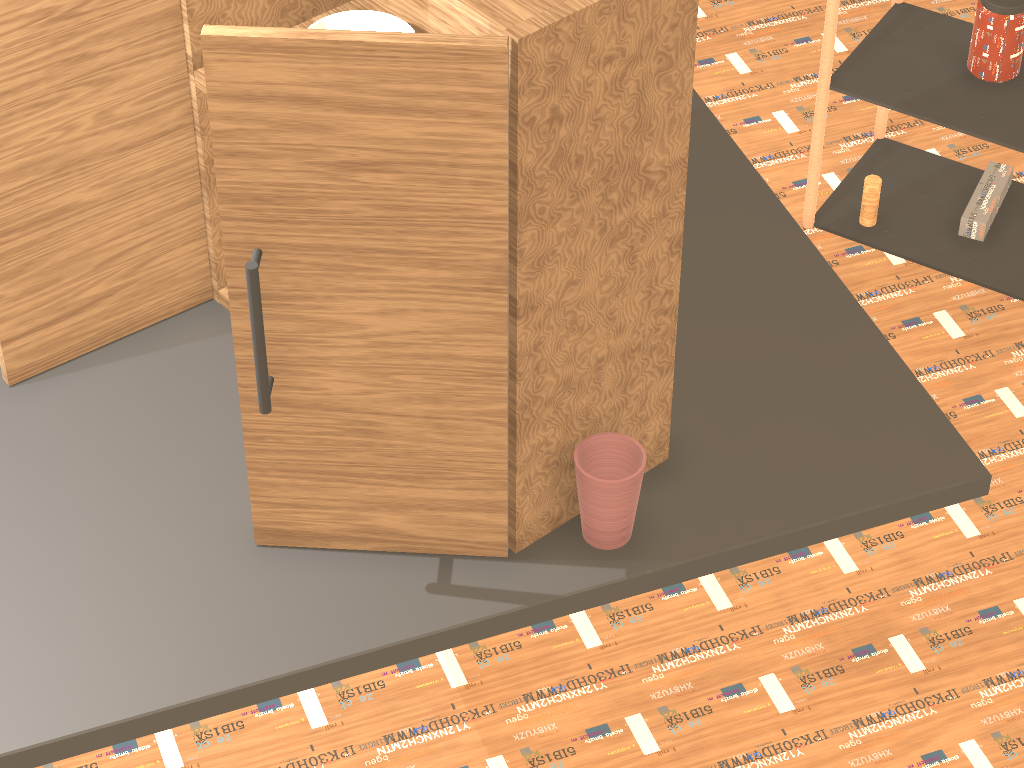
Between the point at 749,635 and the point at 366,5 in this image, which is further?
the point at 749,635

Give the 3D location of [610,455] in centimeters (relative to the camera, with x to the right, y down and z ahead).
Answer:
(9.3, 6.7, 213.1)

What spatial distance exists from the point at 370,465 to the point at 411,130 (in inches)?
14.90

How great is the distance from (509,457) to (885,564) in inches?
51.37

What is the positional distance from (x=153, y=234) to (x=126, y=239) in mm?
31

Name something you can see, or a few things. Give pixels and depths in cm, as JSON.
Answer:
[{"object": "cup", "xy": [608, 487], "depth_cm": 207.5}]

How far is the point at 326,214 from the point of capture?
6.142 feet

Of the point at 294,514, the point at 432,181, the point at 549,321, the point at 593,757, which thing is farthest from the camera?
the point at 593,757

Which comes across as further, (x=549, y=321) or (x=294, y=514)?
(x=294, y=514)

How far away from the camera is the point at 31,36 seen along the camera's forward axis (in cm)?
208.6

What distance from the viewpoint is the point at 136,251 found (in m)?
2.311

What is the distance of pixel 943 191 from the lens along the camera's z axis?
3.880 meters

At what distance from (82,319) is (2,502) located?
22.8 cm

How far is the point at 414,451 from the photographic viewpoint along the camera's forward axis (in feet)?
6.717

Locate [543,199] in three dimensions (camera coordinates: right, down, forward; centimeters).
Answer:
(2.6, -15.3, 188.2)

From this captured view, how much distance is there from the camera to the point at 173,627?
2.070 m

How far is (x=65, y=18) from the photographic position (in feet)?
6.881

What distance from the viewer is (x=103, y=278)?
2.304 meters
